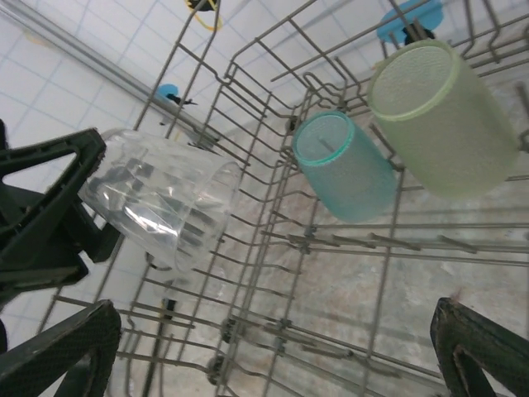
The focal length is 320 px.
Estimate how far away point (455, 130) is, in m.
0.20
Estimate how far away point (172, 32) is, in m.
0.59
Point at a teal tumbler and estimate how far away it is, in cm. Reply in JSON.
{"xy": [350, 175], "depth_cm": 26.9}
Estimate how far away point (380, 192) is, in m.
0.30
